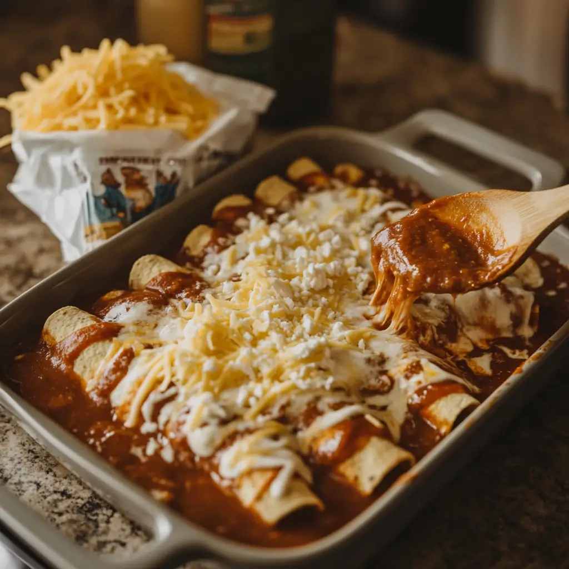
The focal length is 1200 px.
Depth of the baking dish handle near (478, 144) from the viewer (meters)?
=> The depth is 0.858 meters.
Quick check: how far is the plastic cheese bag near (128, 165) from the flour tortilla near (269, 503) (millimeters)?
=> They're about 288 millimeters apart.
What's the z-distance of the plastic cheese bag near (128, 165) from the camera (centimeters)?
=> It's 80.5 centimeters away.
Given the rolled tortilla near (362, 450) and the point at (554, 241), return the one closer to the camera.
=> The rolled tortilla near (362, 450) is the nearer one.
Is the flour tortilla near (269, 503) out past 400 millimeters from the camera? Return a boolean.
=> True
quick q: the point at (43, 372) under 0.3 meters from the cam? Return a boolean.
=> False
